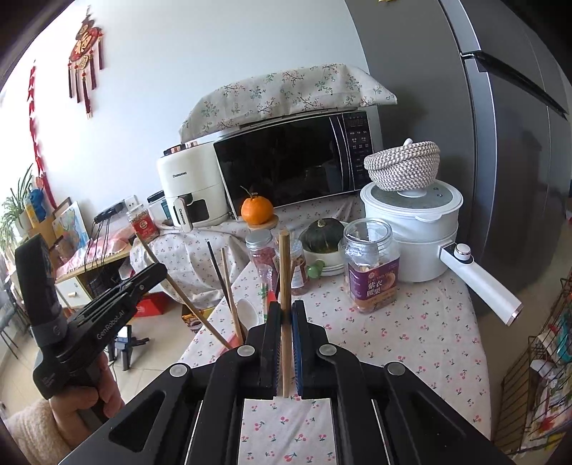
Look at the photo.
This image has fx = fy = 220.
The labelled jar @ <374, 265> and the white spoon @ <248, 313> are 0.216 m apart.
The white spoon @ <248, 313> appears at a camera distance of 0.319 m.
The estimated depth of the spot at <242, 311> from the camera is 0.319 m.
